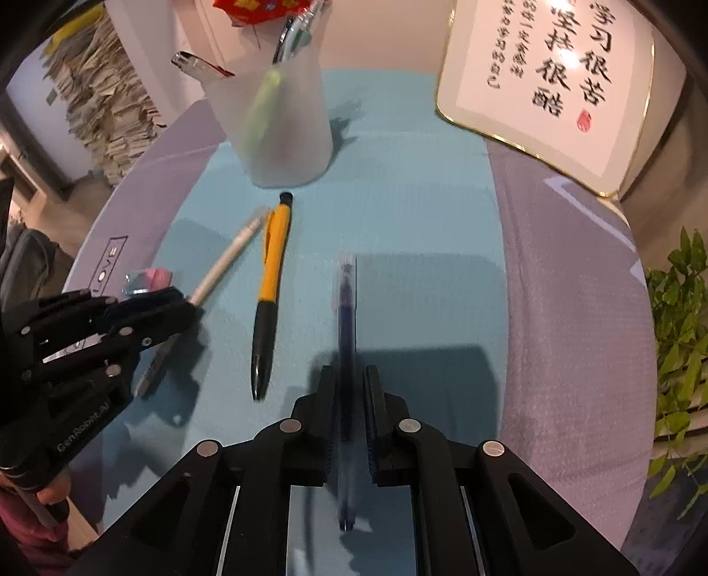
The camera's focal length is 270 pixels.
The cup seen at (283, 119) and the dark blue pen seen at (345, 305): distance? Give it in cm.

11.5 centimeters

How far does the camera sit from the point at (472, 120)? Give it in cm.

18.6 centimeters

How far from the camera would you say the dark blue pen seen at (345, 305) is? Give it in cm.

14.2 centimeters

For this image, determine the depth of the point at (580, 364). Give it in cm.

11.3 centimeters

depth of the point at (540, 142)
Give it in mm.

163 millimeters

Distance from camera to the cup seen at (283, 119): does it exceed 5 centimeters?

yes

